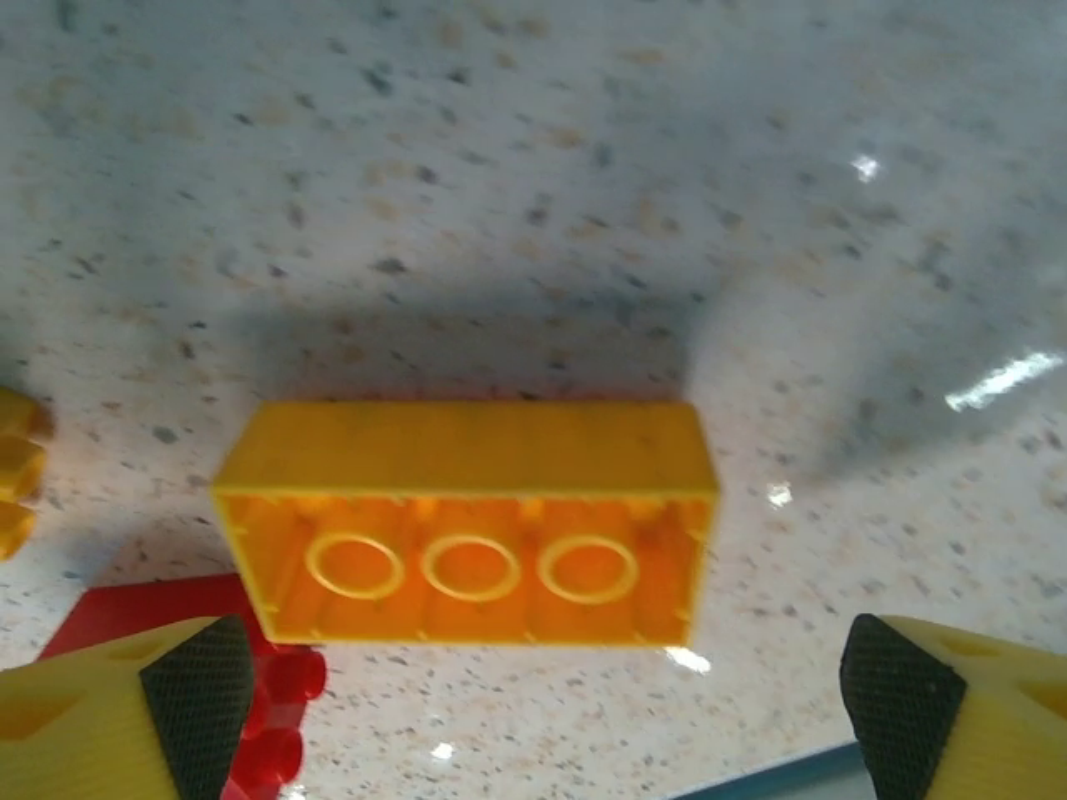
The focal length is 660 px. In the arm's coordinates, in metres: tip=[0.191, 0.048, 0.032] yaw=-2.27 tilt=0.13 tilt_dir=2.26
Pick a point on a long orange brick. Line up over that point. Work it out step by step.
Long orange brick: pixel (474, 520)
Going straight down, the gripper lands at: (546, 628)
Error right in the image ≈ -0.010 m
Error up in the image ≈ 0.019 m
Image right, in the arm's axes = (cos(yaw), sin(yaw)) = (cos(-2.27), sin(-2.27)) = (-0.644, -0.765)
Image up, in the arm's axes = (-sin(yaw), cos(yaw)) = (0.765, -0.644)
Move = error right × image right + error up × image up = -0.010 × (-0.644, -0.765) + 0.019 × (0.765, -0.644) = (0.021, -0.005) m
Goal = tip + move = (0.191, 0.048) + (0.021, -0.005) = (0.212, 0.043) m
Length of the move = √(0.021² + (-0.005)²) = 0.022 m
Already lined up (within 0.02 m)? 0.022 ≥ 0.02, so no
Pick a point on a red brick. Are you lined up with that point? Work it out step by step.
Red brick: pixel (275, 734)
Going straight down, the gripper lands at: (546, 628)
Error right in the image ≈ -0.048 m
Error up in the image ≈ -0.033 m
Image right, in the arm's axes = (cos(yaw), sin(yaw)) = (cos(-2.27), sin(-2.27)) = (-0.644, -0.765)
Image up, in the arm's axes = (-sin(yaw), cos(yaw)) = (0.765, -0.644)
Move = error right × image right + error up × image up = -0.048 × (-0.644, -0.765) + (-0.033) × (0.765, -0.644) = (0.006, 0.058) m
Goal = tip + move = (0.191, 0.048) + (0.006, 0.058) = (0.197, 0.106) m
Length of the move = √(0.006² + 0.058²) = 0.058 m
Lined up (within 0.02 m)? 0.058 ≥ 0.02, so no
